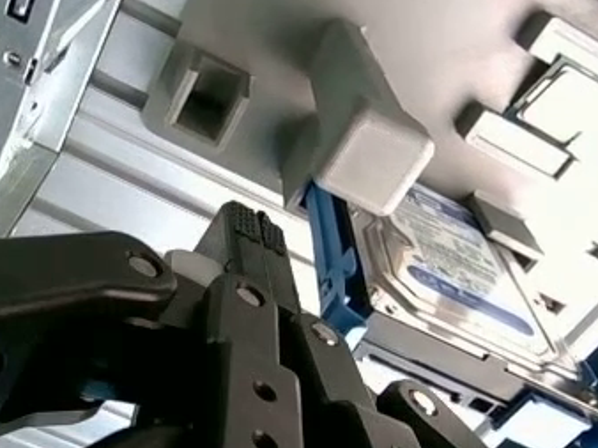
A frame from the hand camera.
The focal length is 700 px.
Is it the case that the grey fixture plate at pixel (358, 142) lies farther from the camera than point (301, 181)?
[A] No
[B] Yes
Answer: [A]
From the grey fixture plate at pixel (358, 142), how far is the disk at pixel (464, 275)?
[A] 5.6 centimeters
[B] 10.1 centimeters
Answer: [B]
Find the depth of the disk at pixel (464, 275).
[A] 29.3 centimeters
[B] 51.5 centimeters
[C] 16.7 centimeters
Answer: [A]
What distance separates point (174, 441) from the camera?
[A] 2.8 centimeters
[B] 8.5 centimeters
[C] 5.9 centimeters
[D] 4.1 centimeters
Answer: [B]
